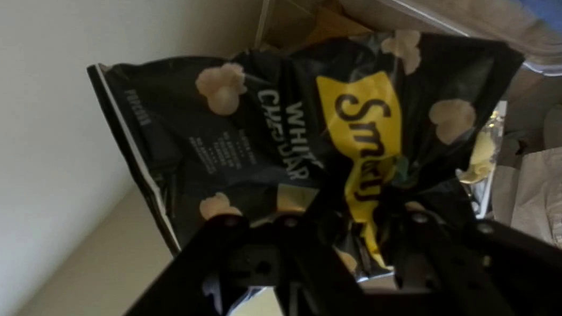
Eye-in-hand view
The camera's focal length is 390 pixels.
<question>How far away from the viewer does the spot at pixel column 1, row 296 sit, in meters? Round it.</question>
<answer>around 1.07m</answer>
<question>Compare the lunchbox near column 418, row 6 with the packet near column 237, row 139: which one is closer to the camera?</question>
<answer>the packet</answer>
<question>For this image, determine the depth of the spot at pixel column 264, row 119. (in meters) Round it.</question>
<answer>around 0.13m</answer>
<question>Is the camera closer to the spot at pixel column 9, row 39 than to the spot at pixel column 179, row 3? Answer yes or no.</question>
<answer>yes</answer>
